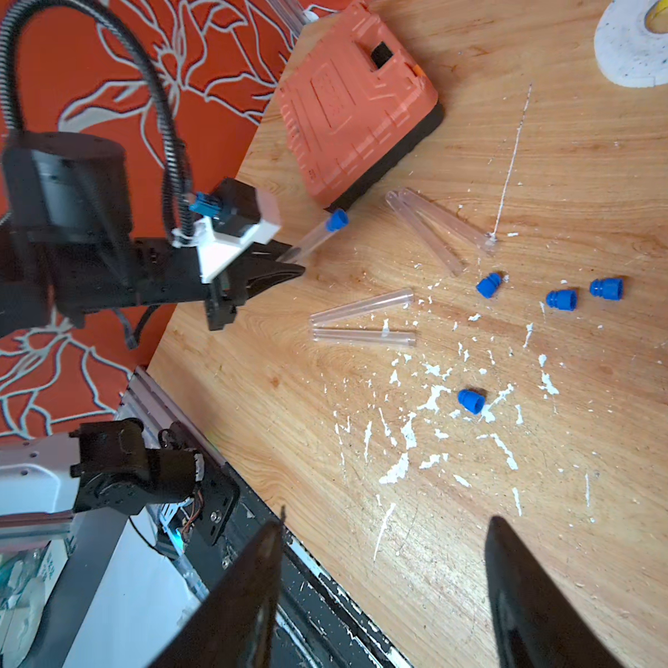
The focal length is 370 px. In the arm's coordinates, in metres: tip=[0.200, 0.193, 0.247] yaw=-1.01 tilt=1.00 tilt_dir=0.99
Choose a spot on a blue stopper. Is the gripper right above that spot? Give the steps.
Blue stopper: pixel (472, 399)
Going straight down, the gripper lands at: (560, 516)
Gap right in the image ≈ -0.055 m
Gap up in the image ≈ 0.084 m
Image right, in the arm's axes = (cos(yaw), sin(yaw)) = (cos(-1.01), sin(-1.01)) = (0.532, -0.847)
Image up, in the arm's axes = (-sin(yaw), cos(yaw)) = (0.847, 0.532)
Move = gap right × image right + gap up × image up = -0.055 × (0.532, -0.847) + 0.084 × (0.847, 0.532) = (0.042, 0.091) m
Target = tip + move = (0.200, 0.193) + (0.042, 0.091) = (0.242, 0.284) m
Length of the move = √(0.042² + 0.091²) = 0.100 m
Lined up (within 0.02 m)? 0.100 ≥ 0.02, so no
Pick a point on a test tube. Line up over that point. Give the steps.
Test tube: pixel (450, 260)
Going straight down, the gripper lands at: (560, 516)
Gap right in the image ≈ -0.069 m
Gap up in the image ≈ 0.224 m
Image right, in the arm's axes = (cos(yaw), sin(yaw)) = (cos(-1.01), sin(-1.01)) = (0.532, -0.847)
Image up, in the arm's axes = (-sin(yaw), cos(yaw)) = (0.847, 0.532)
Move = gap right × image right + gap up × image up = -0.069 × (0.532, -0.847) + 0.224 × (0.847, 0.532) = (0.153, 0.178) m
Target = tip + move = (0.200, 0.193) + (0.153, 0.178) = (0.353, 0.371) m
Length of the move = √(0.153² + 0.178²) = 0.235 m
Lined up already (within 0.02 m)? 0.235 ≥ 0.02, so no
